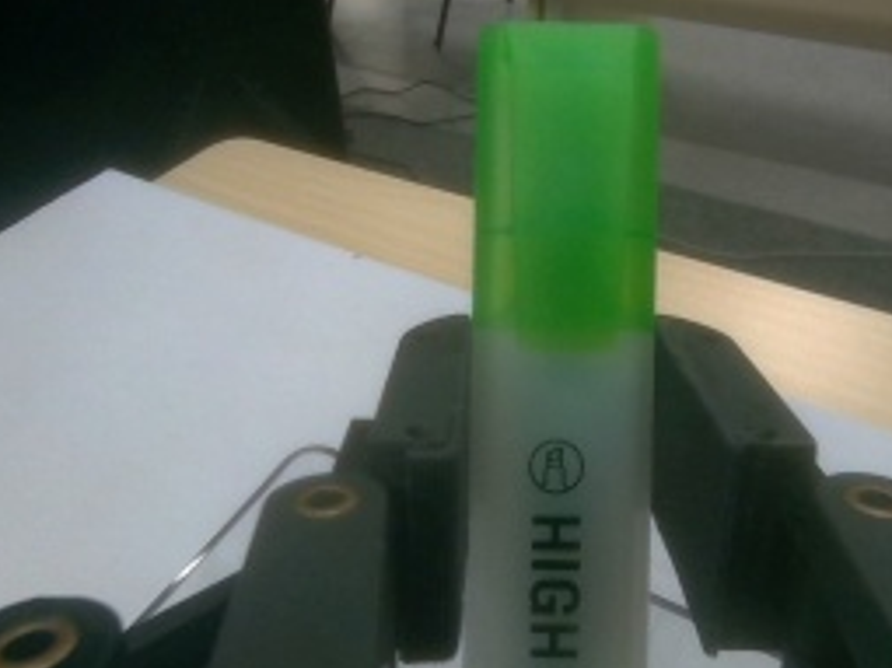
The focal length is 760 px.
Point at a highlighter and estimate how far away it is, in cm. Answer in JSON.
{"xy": [568, 71], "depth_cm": 8.3}
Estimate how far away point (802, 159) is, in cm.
172.0
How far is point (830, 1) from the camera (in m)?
1.34
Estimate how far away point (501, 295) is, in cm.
8.3
